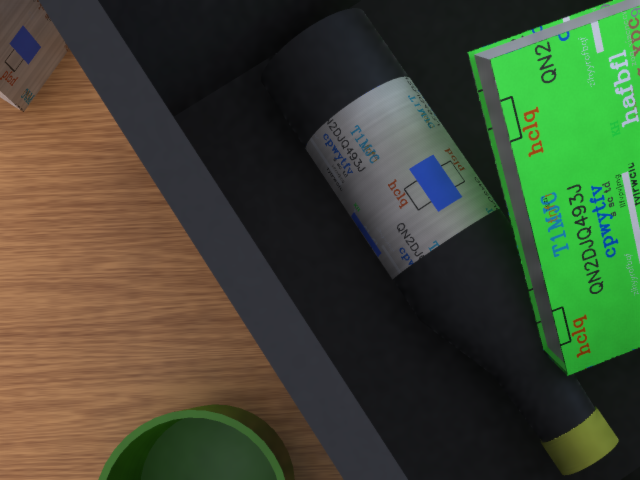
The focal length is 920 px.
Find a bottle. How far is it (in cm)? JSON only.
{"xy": [428, 220], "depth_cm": 40.2}
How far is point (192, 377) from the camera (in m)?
0.454
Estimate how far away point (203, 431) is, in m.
0.446
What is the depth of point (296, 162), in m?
0.467
